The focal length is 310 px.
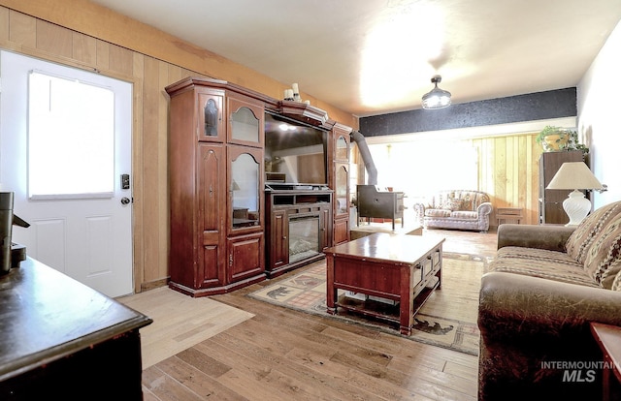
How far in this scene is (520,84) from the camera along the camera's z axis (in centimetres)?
474

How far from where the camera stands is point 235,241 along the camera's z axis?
2.98m

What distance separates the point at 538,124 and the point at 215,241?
5.41 metres

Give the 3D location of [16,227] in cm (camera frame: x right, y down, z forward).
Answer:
(-211, 19, 223)

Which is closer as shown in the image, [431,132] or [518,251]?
[518,251]

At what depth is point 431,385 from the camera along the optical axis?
1509 mm

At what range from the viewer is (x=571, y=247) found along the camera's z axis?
2.17m

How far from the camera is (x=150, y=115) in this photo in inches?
116

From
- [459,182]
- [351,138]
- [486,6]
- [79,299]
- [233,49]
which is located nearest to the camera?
[79,299]

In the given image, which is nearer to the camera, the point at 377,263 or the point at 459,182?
the point at 377,263

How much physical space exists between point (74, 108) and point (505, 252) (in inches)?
138

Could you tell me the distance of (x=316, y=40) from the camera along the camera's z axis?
3271 mm

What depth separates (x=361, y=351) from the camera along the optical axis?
1.82 meters

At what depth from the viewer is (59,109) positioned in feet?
7.95

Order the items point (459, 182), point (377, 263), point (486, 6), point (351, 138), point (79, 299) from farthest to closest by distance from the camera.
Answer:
point (459, 182)
point (351, 138)
point (486, 6)
point (377, 263)
point (79, 299)

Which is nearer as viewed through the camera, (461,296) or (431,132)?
(461,296)

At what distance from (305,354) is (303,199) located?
2384 millimetres

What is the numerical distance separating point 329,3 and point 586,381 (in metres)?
2.84

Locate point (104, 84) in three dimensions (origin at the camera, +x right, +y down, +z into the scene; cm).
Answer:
(-175, -98, 265)

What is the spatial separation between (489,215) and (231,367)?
22.6 ft

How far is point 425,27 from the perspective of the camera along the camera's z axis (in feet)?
9.88

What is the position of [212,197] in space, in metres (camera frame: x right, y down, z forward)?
(-0.89, -0.03, 2.82)

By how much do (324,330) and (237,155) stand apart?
179 cm
